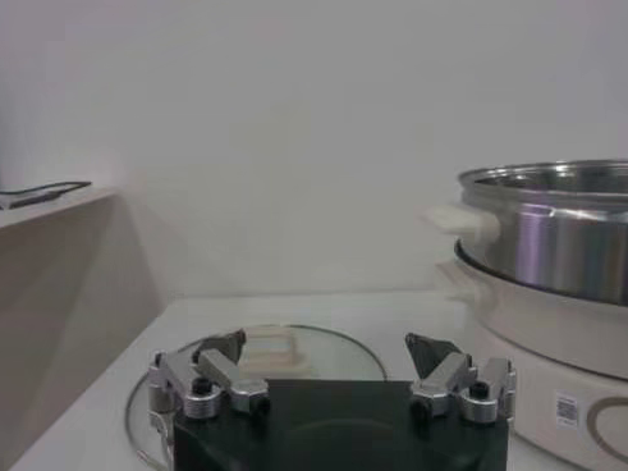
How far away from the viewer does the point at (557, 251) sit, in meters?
Around 0.293 meters.
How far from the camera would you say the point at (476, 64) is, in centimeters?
Maybe 63.9 centimeters.
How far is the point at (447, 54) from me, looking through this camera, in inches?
Looks like 25.1 inches.
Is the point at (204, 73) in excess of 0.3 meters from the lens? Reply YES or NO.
YES
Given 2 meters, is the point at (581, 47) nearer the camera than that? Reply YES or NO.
YES
